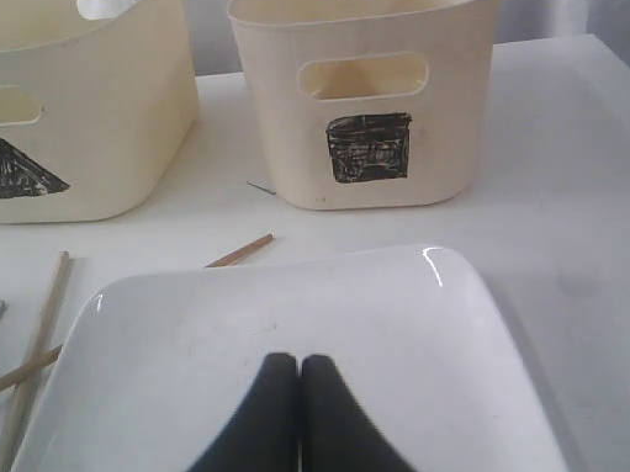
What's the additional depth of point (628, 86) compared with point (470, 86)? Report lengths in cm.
15.3
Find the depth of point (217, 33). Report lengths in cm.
65.0
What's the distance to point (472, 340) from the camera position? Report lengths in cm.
30.1
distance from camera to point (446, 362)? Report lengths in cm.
29.4
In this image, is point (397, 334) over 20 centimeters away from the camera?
Yep
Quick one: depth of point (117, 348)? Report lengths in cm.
33.0
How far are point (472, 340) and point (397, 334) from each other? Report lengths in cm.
3.7
